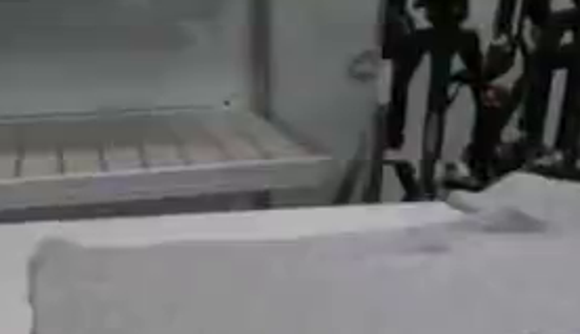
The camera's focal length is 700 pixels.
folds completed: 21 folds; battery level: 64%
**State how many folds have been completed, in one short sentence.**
21 folds have been completed.

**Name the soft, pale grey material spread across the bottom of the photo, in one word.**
Fabric

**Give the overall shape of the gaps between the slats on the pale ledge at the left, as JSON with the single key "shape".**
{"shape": "narrow strips"}

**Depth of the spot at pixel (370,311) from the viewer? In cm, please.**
42.2

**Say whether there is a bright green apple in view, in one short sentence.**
No, there is no bright green apple in view.

